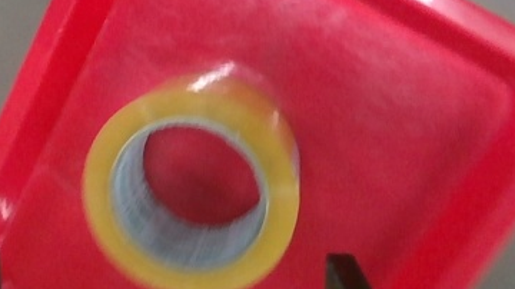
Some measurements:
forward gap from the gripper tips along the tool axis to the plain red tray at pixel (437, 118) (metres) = 0.135
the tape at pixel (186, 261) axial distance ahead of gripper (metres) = 0.124
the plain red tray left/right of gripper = right
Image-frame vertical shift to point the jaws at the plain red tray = up
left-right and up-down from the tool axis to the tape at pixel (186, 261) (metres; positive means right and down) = [0.003, 0.060]
